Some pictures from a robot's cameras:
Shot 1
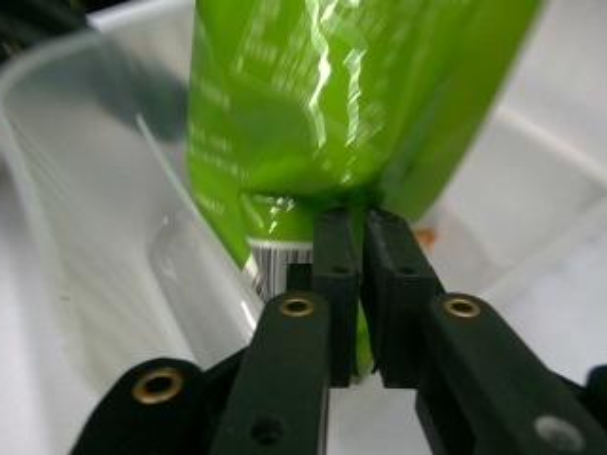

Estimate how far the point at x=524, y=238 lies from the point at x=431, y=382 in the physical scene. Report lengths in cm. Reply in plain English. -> Taking depth into account, the point at x=431, y=382 and the point at x=524, y=238 are 14.3 cm apart.
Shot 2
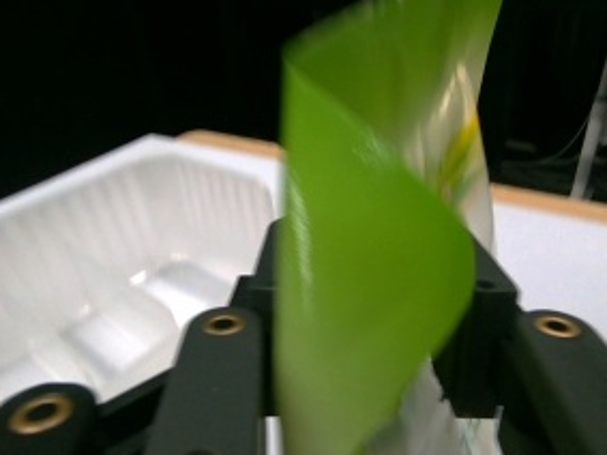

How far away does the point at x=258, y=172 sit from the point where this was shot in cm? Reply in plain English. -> Looking through the camera, the point at x=258, y=172 is about 52.7 cm away.
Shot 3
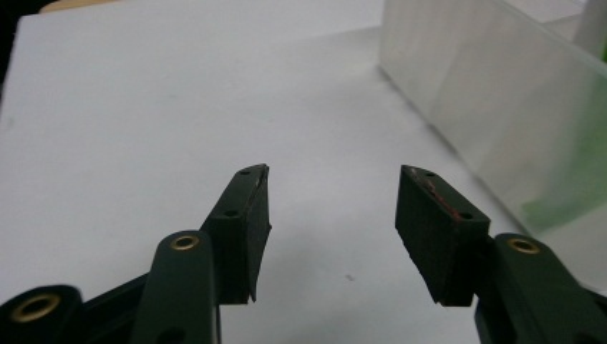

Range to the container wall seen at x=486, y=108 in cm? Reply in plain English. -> The estimated depth of the container wall seen at x=486, y=108 from the camera is 16.7 cm.
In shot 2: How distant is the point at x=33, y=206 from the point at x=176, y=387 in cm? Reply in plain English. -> Taking depth into account, the point at x=176, y=387 and the point at x=33, y=206 are 28.8 cm apart.
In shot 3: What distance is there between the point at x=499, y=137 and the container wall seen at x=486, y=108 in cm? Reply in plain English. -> From the point at x=499, y=137 to the container wall seen at x=486, y=108 it is 1.8 cm.
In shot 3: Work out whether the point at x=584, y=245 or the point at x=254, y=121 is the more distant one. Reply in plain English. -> For the point at x=584, y=245 versus the point at x=254, y=121, the deeper object is the point at x=254, y=121.
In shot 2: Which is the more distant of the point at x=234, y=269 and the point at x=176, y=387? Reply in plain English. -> Ranking the point at x=234, y=269 and the point at x=176, y=387 by depth, the farther comes out as the point at x=234, y=269.
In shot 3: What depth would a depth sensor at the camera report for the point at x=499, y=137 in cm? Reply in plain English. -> The distance between the lens and the point at x=499, y=137 is 16.4 cm.
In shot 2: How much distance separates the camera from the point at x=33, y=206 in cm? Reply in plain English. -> The camera sees the point at x=33, y=206 at a depth of 30.0 cm.
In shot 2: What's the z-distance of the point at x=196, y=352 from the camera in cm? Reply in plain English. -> Along the camera's viewing axis, the point at x=196, y=352 is 6.6 cm out.
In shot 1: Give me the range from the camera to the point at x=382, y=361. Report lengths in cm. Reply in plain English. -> The point at x=382, y=361 is at a depth of 8.1 cm.
